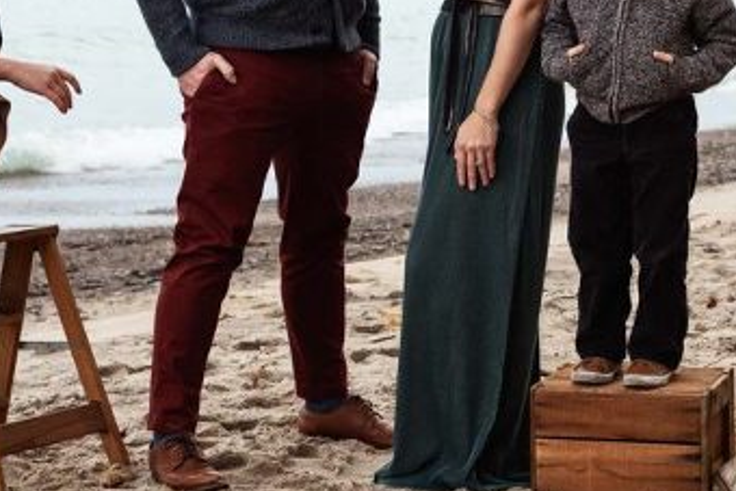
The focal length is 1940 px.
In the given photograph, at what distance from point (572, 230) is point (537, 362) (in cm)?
48

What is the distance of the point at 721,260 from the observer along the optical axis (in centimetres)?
805

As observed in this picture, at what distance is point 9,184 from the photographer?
13.5 meters

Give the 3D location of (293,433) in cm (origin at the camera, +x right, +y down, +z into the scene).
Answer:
(-21, 52, 544)

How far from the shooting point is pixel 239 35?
15.7 ft

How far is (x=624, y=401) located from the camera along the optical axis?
4592mm

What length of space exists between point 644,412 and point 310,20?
4.13 feet

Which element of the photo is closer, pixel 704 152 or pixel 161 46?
pixel 161 46

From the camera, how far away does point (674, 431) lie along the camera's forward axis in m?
4.58

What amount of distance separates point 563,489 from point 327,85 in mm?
1165

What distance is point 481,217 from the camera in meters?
4.79

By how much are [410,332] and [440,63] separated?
0.68 m

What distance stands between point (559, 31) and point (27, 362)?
2891mm

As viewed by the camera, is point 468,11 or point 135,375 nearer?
point 468,11

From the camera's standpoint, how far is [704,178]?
1206 centimetres

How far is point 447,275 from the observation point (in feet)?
15.9

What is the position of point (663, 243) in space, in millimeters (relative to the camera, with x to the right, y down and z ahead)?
(681, -4, 4442)

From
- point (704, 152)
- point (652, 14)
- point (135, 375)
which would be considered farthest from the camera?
point (704, 152)

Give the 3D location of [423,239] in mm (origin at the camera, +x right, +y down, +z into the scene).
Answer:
(139, -16, 4866)

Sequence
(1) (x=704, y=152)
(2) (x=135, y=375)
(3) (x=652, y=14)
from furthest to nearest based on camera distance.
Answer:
(1) (x=704, y=152) → (2) (x=135, y=375) → (3) (x=652, y=14)

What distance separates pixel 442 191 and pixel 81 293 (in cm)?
406

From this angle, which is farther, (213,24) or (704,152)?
(704,152)

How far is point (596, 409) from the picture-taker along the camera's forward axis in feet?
15.2
